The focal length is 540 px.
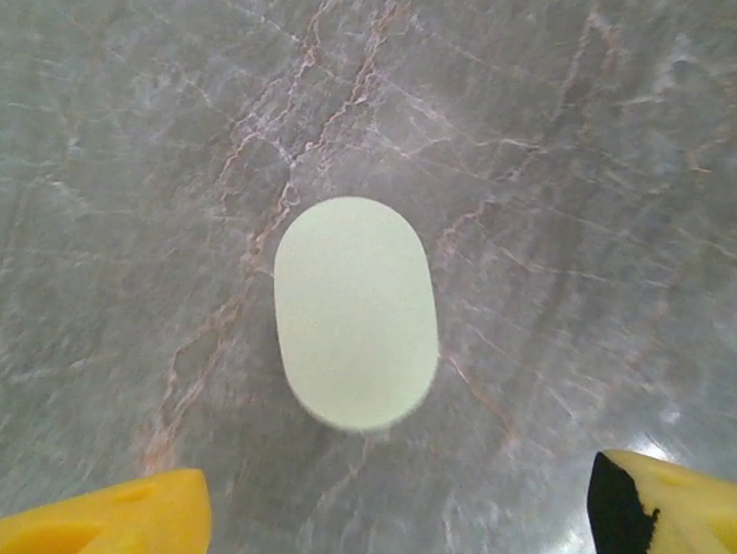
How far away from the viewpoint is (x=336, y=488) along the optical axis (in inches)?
6.08

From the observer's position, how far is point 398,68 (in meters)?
0.172

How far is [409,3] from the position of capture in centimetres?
17.5

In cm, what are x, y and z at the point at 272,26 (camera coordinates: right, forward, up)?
(-3.0, 16.9, 7.8)

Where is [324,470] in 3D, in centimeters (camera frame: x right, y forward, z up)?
(-1.3, 15.5, -5.5)

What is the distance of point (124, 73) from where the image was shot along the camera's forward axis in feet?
0.534

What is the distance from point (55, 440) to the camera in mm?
149

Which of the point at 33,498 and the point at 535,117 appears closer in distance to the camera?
the point at 33,498

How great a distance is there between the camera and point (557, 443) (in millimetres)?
162

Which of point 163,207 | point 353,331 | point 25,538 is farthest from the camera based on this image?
point 163,207

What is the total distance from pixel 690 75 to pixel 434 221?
0.106m

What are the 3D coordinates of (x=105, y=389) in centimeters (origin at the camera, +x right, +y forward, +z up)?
(-7.3, 15.2, -3.1)

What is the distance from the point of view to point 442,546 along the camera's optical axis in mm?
155

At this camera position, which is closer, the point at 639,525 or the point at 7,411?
the point at 639,525

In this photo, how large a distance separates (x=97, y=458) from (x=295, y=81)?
12.2cm

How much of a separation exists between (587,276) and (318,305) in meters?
0.088

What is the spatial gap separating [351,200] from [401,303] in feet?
0.097

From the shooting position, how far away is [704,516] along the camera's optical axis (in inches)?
2.58

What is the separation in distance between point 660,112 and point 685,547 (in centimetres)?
15.9

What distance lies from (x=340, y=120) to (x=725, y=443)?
0.159 metres

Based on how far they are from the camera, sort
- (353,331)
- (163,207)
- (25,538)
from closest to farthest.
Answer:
(25,538) → (353,331) → (163,207)

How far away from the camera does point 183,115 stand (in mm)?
163
